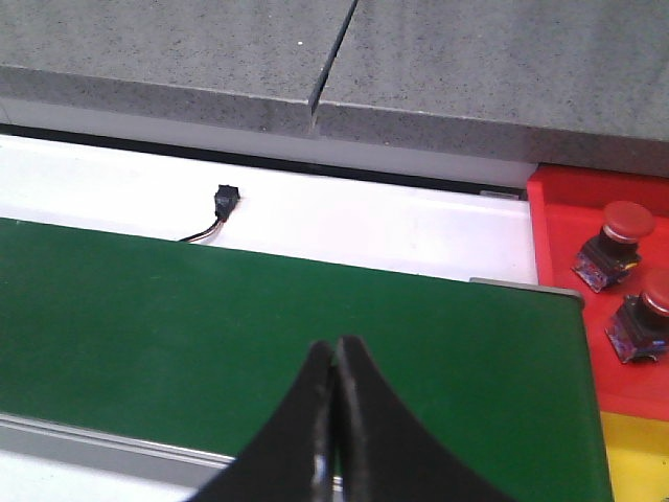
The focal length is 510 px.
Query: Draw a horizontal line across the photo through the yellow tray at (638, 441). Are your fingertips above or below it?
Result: above
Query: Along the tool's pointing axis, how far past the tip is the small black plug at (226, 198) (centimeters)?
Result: 40.2 centimeters
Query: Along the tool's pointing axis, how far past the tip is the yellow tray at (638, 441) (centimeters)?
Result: 18.6 centimeters
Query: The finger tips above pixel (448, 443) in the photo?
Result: yes
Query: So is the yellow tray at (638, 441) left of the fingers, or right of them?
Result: right
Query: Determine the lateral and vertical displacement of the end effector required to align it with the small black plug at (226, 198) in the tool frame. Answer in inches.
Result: left 4.4 inches, then down 2.9 inches
